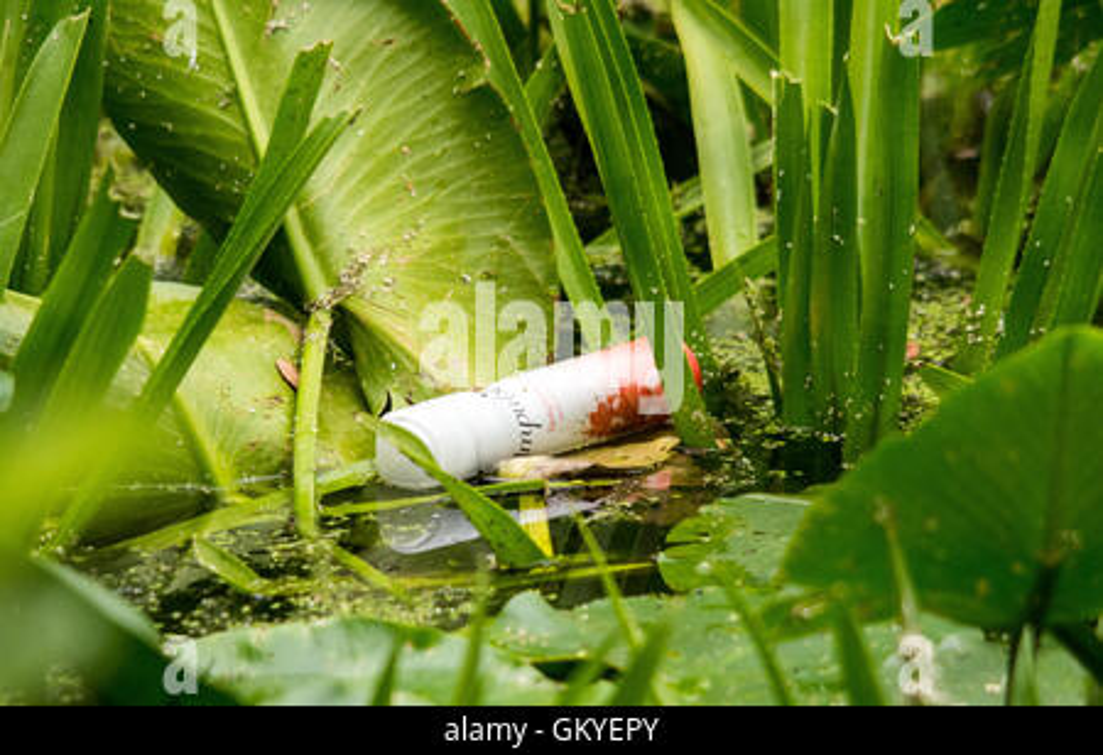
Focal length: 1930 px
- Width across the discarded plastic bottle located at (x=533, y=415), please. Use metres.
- The discarded plastic bottle located at (x=533, y=415) is approximately 0.048 m in width.
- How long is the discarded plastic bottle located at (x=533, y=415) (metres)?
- The true length of the discarded plastic bottle located at (x=533, y=415), not its pixel size, is 0.193 m.
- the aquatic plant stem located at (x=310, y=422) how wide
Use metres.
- A grasp on the aquatic plant stem located at (x=310, y=422) requires a jaw opening of about 0.012 m.
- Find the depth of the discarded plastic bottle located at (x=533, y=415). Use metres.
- Seen from the camera, the discarded plastic bottle located at (x=533, y=415) lies at a depth of 1.097 m.
